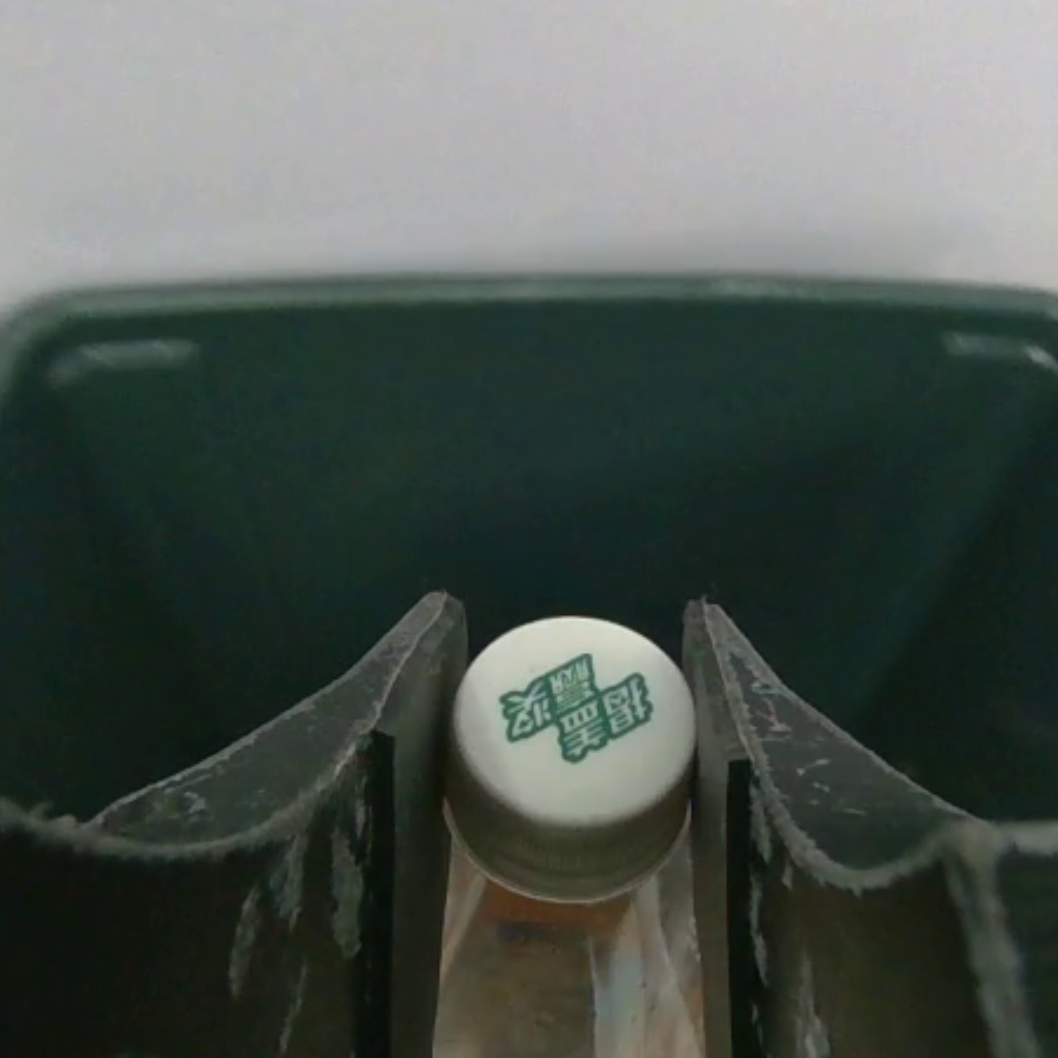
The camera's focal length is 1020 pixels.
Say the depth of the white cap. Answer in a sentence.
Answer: Its depth is about 0.114 m.
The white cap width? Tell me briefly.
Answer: Somewhere near 0.027 m.
